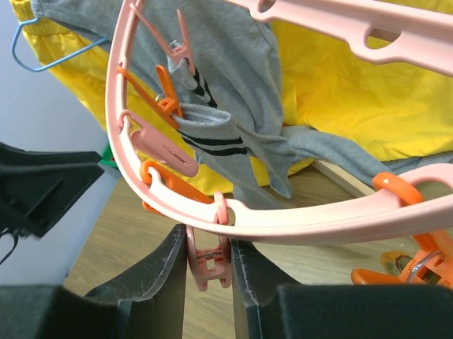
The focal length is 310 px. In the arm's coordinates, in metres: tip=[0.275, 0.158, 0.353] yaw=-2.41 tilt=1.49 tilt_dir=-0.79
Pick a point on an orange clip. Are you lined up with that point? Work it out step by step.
Orange clip: pixel (174, 181)
Going straight down, the gripper lands at: (209, 231)
Offset right in the picture ≈ -0.011 m
Offset up in the picture ≈ 0.023 m
Picture right, in the arm's axes = (cos(yaw), sin(yaw)) = (cos(-2.41), sin(-2.41)) = (-0.744, -0.668)
Picture up, in the arm's axes = (-sin(yaw), cos(yaw)) = (0.668, -0.744)
Move = offset right · picture right + offset up · picture up = -0.011 · (-0.744, -0.668) + 0.023 · (0.668, -0.744) = (0.024, -0.010) m
Target = tip + move = (0.275, 0.158) + (0.024, -0.010) = (0.299, 0.148) m
Distance to move = √(0.024² + (-0.010)²) = 0.026 m
Lined up (within 0.02 m)? 0.026 ≥ 0.02, so no
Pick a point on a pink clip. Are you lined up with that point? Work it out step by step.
Pink clip: pixel (219, 254)
Going straight down, the gripper lands at: (209, 231)
Offset right in the picture ≈ 0.009 m
Offset up in the picture ≈ -0.016 m
Picture right, in the arm's axes = (cos(yaw), sin(yaw)) = (cos(-2.41), sin(-2.41)) = (-0.744, -0.668)
Picture up, in the arm's axes = (-sin(yaw), cos(yaw)) = (0.668, -0.744)
Move = offset right · picture right + offset up · picture up = 0.009 · (-0.744, -0.668) + (-0.016) · (0.668, -0.744) = (-0.017, 0.006) m
Target = tip + move = (0.275, 0.158) + (-0.017, 0.006) = (0.258, 0.164) m
Distance to move = √((-0.017)² + 0.006²) = 0.018 m
Lined up (within 0.02 m)? 0.018 < 0.02, so yes
